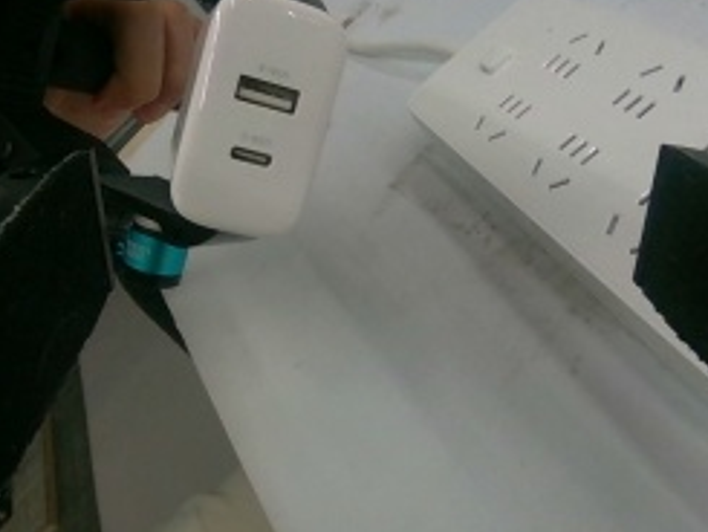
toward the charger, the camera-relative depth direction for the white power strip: closer
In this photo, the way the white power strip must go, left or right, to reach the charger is left.
